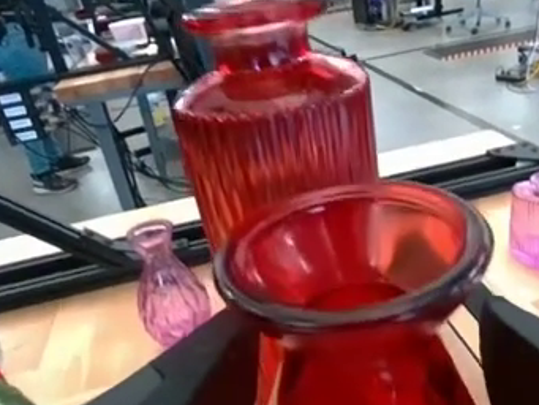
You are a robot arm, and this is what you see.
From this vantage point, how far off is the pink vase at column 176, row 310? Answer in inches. About 16.9 inches.
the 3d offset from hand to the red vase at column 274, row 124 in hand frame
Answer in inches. Left 0.7 inches, up 1.6 inches, forward 0.7 inches.
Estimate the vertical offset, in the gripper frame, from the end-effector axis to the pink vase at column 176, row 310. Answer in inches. Down 6.0 inches.
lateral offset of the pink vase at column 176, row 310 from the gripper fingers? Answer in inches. Left 4.9 inches.
